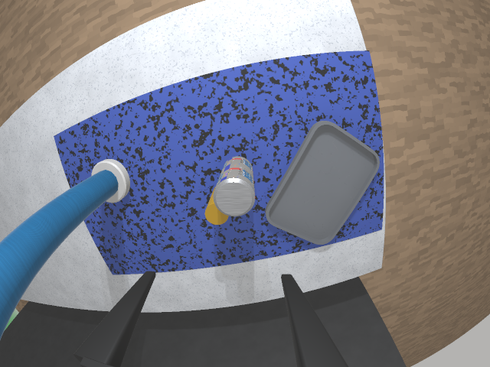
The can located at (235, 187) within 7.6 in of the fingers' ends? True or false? True
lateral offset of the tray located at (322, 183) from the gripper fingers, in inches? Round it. Right 7 in
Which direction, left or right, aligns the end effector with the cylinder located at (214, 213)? Left
